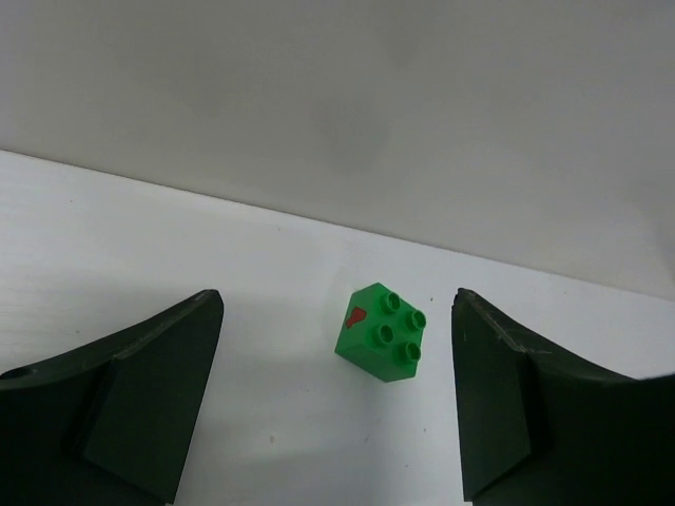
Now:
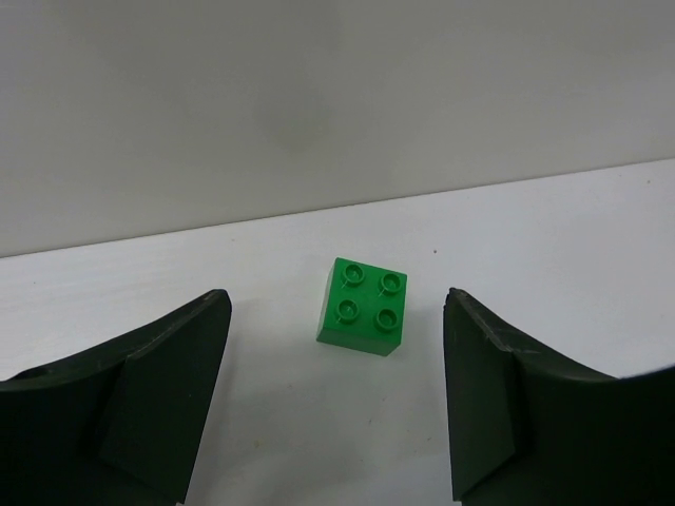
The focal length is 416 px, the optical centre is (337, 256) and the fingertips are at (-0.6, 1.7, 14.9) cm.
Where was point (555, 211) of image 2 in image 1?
[512, 295]
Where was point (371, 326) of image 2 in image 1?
[396, 353]
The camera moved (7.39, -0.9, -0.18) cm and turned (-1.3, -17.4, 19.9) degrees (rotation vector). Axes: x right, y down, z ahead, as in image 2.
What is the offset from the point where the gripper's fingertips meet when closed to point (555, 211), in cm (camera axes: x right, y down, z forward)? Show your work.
Same point in image 1: (512, 295)
Lens distortion: small
Without the rotation = (512, 295) rotated by (1.3, 17.4, -19.9) degrees = (688, 193)
Shift in x = 688 - 555 = 133 px
Pixels from centre = 688 - 337 = 351 px
Depth = (focal length * move right - pixels from centre * move ahead) / shift = (416 * 7.39 - 351 * (-0.18)) / 133 = (3074.24 - (-63.18)) / 133 = 3137.42 / 133 = 23.6 cm
Right of the camera = (x - centre x) * depth / focal length = (555 - 337) * 23.6 / 416 = 12.4 cm
Down from the camera = (y - centre y) * depth / focal length = (211 - 256) * 23.6 / 416 = -2.6 cm
From the fingertips = (right, down, depth) - fingertips = (12.4, -2.6, 23.6) - (-0.6, 1.7, 14.9) = (13.0, -4.3, 8.7) cm
Between the fingers? no
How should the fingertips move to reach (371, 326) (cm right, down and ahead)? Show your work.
Same point in image 1: (396, 353)
Lens distortion: small
Without the rotation = (396, 353) rotated by (1.3, 17.4, -19.9) degrees = (564, 301)
Shift in x = 564 - 371 = 193 px
Pixels from centre = 564 - 337 = 227 px
Depth = (focal length * move right - pixels from centre * move ahead) / shift = (416 * 7.39 - 227 * (-0.18)) / 193 = (3074.24 - (-40.86)) / 193 = 3115.1 / 193 = 16.1 cm
Right of the camera = (x - centre x) * depth / focal length = (371 - 337) * 16.1 / 416 = 1.3 cm
Down from the camera = (y - centre y) * depth / focal length = (326 - 256) * 16.1 / 416 = 2.7 cm
From the fingertips = (right, down, depth) - fingertips = (1.3, 2.7, 16.1) - (-0.6, 1.7, 14.9) = (1.9, 1.0, 1.2) cm
Between the fingers? maybe
